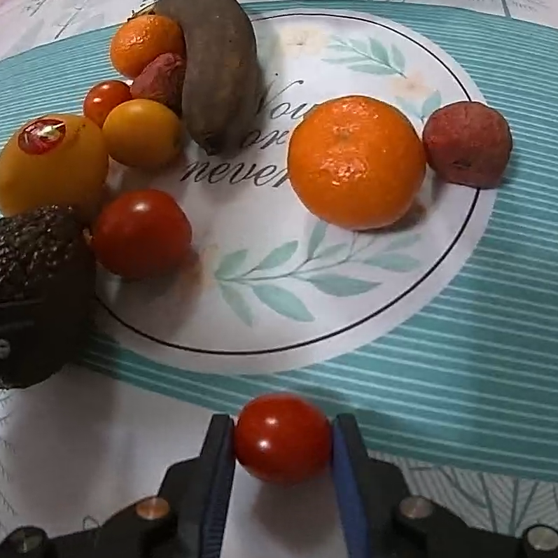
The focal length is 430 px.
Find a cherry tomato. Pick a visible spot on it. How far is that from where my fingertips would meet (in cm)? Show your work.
Where the fingertips would meet: at (285, 432), depth ≈ 12.9 cm
Cherry tomato: at (281, 438), depth ≈ 10.6 cm
Ahead = object depth - fingertip depth = 10.6 - 12.9 = -2.3 cm
Right of the fingertips ≈ -0.1 cm
Down from the fingertips ≈ -0.5 cm
Distance = √(ahead² + right² + down²) = √((-2.3)² + (-0.1)² + (-0.5)²) = 2.4 cm
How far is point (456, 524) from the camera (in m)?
0.069
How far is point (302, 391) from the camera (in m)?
0.134
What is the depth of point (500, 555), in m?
0.063
